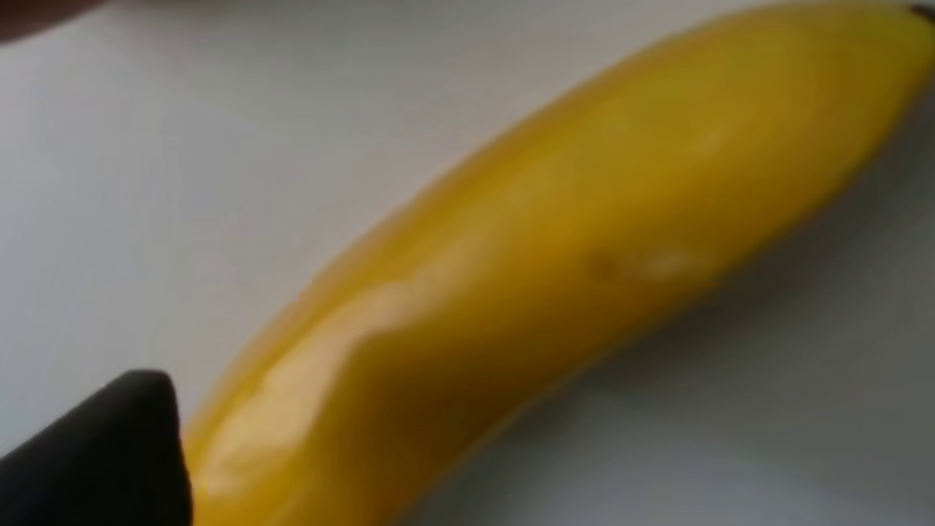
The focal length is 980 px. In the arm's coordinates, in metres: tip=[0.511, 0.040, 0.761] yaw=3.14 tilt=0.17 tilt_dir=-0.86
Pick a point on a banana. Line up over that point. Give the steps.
Banana: pixel (611, 208)
Where the gripper would land: (563, 349)
Gap right in the picture ≈ 0.007 m
Gap up in the picture ≈ 0.020 m
Picture right, in the arm's axes = (cos(yaw), sin(yaw)) = (cos(3.14), sin(3.14)) = (-1.000, 0.002)
Picture up, in the arm's axes = (-sin(yaw), cos(yaw)) = (-0.002, -1.000)
Move = gap right × picture right + gap up × picture up = 0.007 × (-1.000, 0.002) + 0.020 × (-0.002, -1.000) = (-0.007, -0.020) m
Goal = tip + move = (0.511, 0.040) + (-0.007, -0.020) = (0.504, 0.020) m
Length of the move = √((-0.007)² + (-0.020)²) = 0.021 m
Lined up before the move (within 0.02 m)? 0.021 ≥ 0.02, so no
